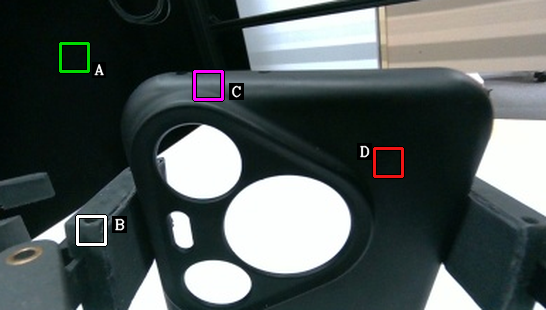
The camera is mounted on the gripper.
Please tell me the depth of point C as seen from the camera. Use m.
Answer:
Around 0.064 m.
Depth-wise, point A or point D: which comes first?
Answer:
Looks like point D.
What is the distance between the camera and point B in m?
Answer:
It's 0.063 m away.
